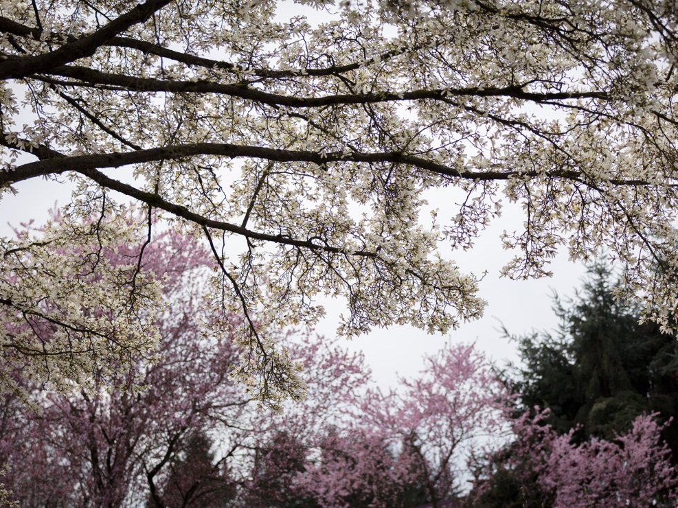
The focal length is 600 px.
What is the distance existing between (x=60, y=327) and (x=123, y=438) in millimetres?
3886

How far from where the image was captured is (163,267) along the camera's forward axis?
47.5ft

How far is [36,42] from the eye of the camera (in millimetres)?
6196

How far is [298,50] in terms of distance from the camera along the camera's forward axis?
617 centimetres

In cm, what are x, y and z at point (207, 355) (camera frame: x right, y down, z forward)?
(-298, 231, 1361)

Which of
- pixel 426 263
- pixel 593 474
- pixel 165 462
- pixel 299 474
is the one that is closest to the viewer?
pixel 426 263

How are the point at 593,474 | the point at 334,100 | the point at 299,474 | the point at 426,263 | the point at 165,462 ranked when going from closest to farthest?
1. the point at 334,100
2. the point at 426,263
3. the point at 165,462
4. the point at 593,474
5. the point at 299,474

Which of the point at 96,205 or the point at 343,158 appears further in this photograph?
the point at 96,205

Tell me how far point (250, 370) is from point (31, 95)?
421cm

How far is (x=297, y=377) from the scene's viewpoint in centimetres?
773

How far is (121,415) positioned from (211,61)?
26.4 ft

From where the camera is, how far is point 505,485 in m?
16.5

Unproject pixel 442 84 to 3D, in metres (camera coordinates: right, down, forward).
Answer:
(1.02, -1.67, 5.83)

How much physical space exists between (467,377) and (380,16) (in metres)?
15.3

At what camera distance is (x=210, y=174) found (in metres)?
7.71

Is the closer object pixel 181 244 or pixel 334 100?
pixel 334 100

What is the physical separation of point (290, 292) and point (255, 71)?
316cm

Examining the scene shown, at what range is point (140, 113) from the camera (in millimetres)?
7223

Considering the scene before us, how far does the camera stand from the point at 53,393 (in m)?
13.0

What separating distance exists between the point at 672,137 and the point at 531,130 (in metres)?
1.59

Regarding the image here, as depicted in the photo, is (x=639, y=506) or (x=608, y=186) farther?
(x=639, y=506)

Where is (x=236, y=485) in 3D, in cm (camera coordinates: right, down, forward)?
(-237, 536, 1393)

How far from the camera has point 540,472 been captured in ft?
54.8
